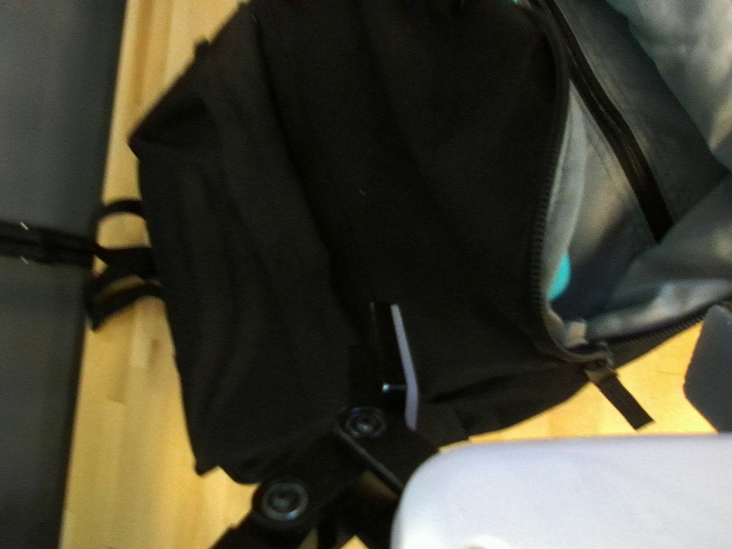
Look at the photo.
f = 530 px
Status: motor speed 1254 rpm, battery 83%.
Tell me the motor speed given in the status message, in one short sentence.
The motor speed is 1254 rpm.
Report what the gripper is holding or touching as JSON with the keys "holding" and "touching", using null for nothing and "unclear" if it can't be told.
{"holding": null, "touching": "unclear"}
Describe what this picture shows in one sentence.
A black backpack with a grey lining lies unzipped on a light wooden surface, with parts of a robot gripper and a white rounded object in the foreground.
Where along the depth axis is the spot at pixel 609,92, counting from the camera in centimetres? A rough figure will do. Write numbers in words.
Thirty-two centimetres
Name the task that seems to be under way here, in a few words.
Handling an open backpack
